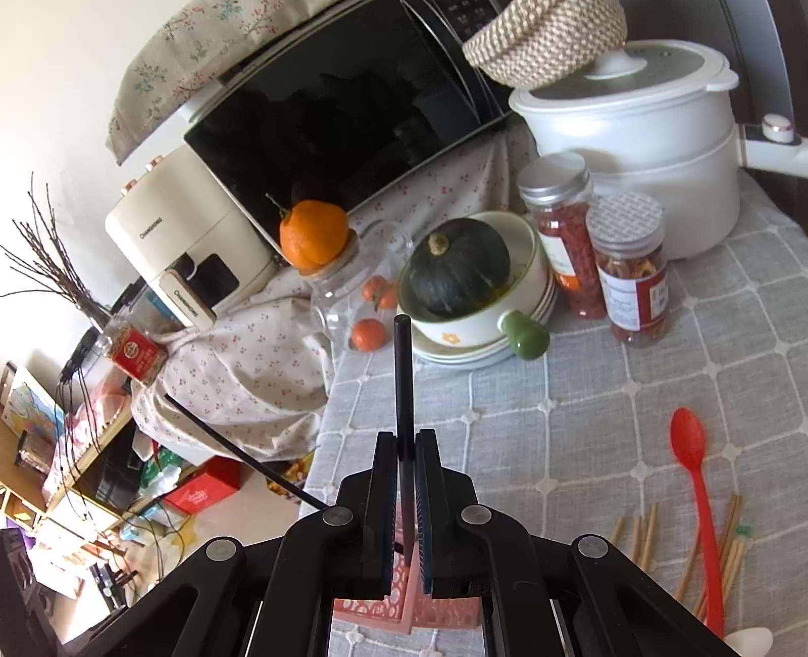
Suppose a pointer is wrongly resting on the dark squash instead of the white cooker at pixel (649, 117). To fix it, should it slide left or right in the picture?
1. right
2. left
1. right
Suppose the white cooker slid a tiny bit left within the picture. Would its on-screen distance from the dark squash grow?
1. yes
2. no
2. no
Sorting the white cooker and the dark squash by pixel row counted from the top, largest first, which ends up first in the list: the white cooker or the dark squash?
1. the white cooker
2. the dark squash
2. the dark squash
